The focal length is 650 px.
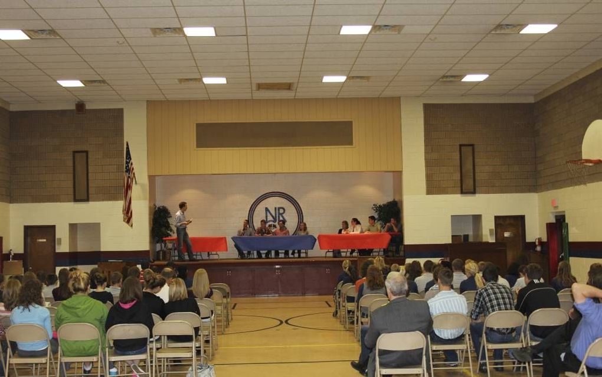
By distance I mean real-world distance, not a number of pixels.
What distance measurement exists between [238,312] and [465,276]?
529 cm

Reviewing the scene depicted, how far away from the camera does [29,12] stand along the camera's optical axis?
10.1 meters

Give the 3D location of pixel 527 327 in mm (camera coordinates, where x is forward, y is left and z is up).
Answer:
(6711, -2348, -1442)

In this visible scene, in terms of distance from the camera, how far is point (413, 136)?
56.1ft

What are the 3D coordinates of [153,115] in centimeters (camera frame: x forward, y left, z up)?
(1694, 386, 191)

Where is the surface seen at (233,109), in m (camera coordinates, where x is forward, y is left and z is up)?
(17.00, 1.78, 2.07)

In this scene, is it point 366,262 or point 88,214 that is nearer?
point 366,262

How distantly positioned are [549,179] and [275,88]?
23.9ft

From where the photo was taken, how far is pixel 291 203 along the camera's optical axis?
19.4 metres

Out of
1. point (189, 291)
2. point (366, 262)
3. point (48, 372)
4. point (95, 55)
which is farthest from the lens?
point (95, 55)

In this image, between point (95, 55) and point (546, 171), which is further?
point (546, 171)

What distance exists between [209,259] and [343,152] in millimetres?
4756

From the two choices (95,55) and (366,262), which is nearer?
(366,262)

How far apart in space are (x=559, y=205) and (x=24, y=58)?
492 inches

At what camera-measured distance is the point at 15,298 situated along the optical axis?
23.5 ft

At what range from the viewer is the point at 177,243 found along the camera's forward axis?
16.3 m

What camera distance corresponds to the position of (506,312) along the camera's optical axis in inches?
255

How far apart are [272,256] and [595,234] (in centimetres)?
843

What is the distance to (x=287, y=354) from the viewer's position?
28.6ft

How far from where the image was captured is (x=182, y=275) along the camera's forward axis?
32.0ft

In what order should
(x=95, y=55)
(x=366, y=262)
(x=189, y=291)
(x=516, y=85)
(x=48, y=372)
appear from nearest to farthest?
(x=48, y=372), (x=189, y=291), (x=366, y=262), (x=95, y=55), (x=516, y=85)

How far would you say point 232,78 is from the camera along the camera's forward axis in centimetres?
1473

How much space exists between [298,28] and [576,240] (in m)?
8.33
